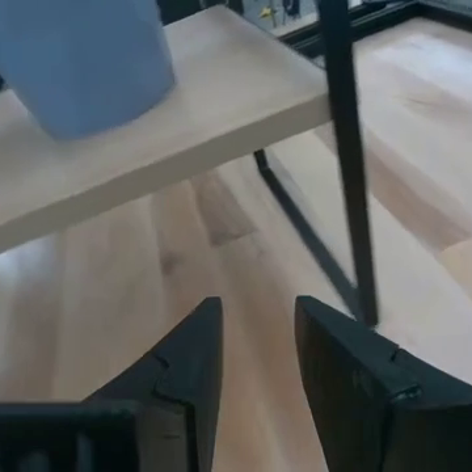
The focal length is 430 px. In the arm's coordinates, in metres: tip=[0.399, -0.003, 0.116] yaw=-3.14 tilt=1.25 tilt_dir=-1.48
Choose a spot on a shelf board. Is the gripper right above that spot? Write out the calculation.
Shelf board: at (28, 182)
Where the gripper would land: below the picture
Error right in the picture ≈ -0.092 m
Error up in the picture ≈ 0.082 m
Picture right, in the arm's axes = (cos(yaw), sin(yaw)) = (cos(-3.14), sin(-3.14)) = (-1.000, -0.002)
Picture up, in the arm's axes = (-sin(yaw), cos(yaw)) = (0.002, -1.000)
Move = error right × picture right + error up × picture up = -0.092 × (-1.000, -0.002) + 0.082 × (0.002, -1.000) = (0.092, -0.082) m
Goal = tip + move = (0.399, -0.003) + (0.092, -0.082) = (0.491, -0.085) m
Distance to move = √(0.092² + (-0.082)²) = 0.123 m
Lined up (within 0.02 m)? 0.123 ≥ 0.02, so no
